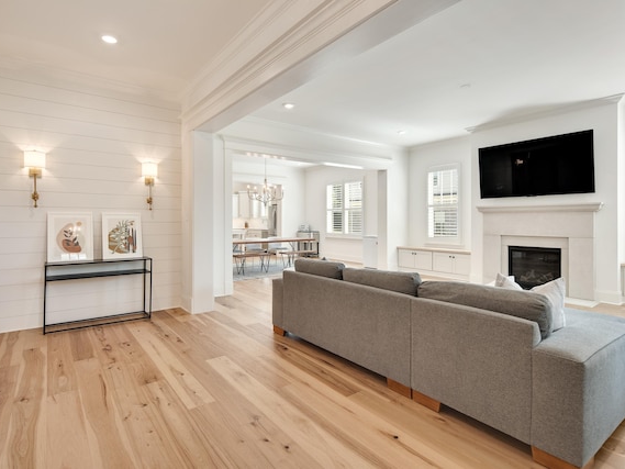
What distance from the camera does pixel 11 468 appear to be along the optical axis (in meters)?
1.65

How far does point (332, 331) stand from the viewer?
9.77ft

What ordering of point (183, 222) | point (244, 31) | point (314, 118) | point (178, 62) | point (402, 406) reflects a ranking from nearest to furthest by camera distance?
point (402, 406) → point (244, 31) → point (178, 62) → point (183, 222) → point (314, 118)

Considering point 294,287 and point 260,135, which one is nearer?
point 294,287

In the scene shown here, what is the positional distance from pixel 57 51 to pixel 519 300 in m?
4.49

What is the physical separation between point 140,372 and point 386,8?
3.03 meters

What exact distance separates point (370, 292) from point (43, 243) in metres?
3.59

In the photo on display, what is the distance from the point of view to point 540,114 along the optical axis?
555 centimetres

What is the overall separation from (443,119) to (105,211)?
5.14 metres

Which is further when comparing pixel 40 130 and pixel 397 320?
pixel 40 130

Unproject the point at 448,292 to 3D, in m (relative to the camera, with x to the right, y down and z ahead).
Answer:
(0.87, 0.37, 2.28)

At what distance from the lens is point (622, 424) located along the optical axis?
2157mm

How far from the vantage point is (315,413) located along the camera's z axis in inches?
86.4

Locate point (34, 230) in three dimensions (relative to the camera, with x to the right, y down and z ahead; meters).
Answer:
(-3.03, -0.05, 3.71)

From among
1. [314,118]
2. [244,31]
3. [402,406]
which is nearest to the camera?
[402,406]

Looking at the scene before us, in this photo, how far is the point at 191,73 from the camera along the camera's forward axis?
12.9 feet

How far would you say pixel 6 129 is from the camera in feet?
11.6

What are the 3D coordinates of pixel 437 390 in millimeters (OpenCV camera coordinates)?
(776, 970, 2212)

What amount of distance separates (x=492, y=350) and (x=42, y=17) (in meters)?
4.14

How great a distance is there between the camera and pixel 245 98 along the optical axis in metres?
3.31

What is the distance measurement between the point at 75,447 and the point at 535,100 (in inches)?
242

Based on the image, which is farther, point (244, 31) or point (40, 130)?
point (40, 130)

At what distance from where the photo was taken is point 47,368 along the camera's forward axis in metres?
2.77
